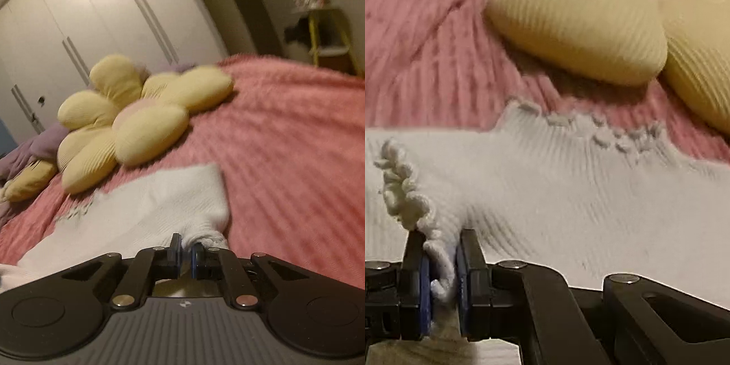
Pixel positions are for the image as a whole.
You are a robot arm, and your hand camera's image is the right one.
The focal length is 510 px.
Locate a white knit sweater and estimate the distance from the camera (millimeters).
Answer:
(573,206), 280 millimeters

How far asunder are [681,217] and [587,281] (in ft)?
0.31

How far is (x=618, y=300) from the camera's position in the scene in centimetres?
9.4

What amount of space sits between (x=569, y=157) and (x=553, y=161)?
0.01m

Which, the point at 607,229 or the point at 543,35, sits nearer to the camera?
the point at 607,229

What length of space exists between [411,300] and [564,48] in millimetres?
294

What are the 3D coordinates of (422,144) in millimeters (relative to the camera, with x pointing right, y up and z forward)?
(-66, 20, 264)

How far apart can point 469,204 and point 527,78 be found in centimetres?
14.7

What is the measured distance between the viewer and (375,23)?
346 mm

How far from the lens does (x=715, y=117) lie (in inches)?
16.24

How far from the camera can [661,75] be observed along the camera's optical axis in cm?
44.9

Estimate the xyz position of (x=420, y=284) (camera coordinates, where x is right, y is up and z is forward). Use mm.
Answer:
(-26, -22, 104)

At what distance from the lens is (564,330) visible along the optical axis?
0.08 m

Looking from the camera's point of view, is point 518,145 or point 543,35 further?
point 543,35

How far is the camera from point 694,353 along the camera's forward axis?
75 mm

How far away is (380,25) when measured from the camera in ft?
1.14

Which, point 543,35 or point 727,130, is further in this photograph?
point 727,130

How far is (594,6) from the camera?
1.213 feet
